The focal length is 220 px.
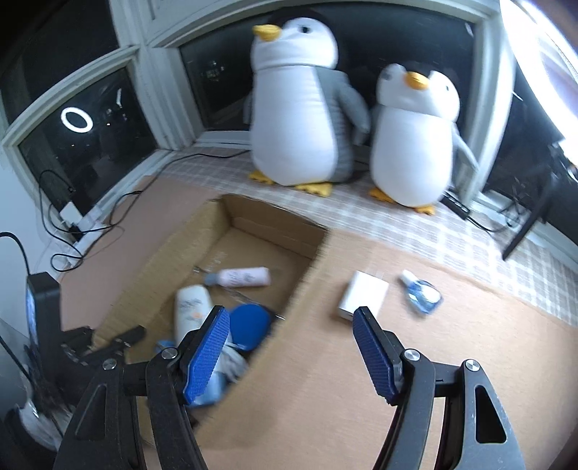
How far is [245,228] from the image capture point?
30.3 centimetres

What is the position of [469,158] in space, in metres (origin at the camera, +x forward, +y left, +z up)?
(0.205, -0.238, 0.123)

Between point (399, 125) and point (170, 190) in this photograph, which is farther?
point (170, 190)

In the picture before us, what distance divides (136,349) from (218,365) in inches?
5.43

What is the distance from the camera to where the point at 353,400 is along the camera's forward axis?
16.9 cm

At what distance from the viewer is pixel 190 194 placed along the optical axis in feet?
1.303

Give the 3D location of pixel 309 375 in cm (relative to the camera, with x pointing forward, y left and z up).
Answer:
(19.0, -1.9, -11.9)

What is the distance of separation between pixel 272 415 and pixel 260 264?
0.566ft

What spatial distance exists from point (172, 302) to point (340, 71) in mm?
387

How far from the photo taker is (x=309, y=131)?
27.2 centimetres

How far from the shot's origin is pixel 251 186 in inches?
15.06

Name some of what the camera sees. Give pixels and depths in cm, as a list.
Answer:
- small white rectangular box (363, 295): 21.0 cm
- brown cork-like mat (325, 398): 17.4 cm

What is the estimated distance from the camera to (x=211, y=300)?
248mm

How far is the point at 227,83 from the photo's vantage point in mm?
403

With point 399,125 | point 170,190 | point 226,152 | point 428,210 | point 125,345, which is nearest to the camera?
point 125,345

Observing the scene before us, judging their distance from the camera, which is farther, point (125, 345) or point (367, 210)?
point (367, 210)

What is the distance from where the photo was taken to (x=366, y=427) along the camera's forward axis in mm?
150

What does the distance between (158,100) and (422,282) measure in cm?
70.6
